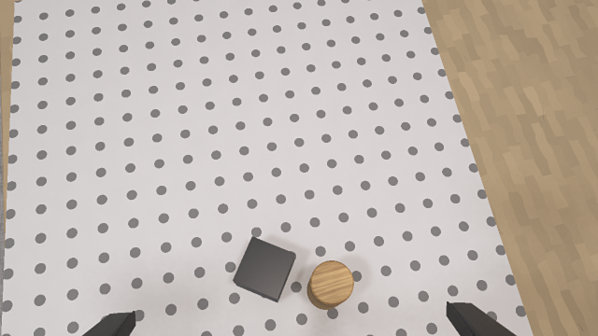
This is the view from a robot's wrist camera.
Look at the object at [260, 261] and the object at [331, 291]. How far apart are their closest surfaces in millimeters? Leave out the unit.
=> 16
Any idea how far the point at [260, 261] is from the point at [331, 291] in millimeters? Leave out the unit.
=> 58
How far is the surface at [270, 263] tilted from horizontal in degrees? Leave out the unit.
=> 0
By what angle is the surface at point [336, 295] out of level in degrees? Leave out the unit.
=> 0
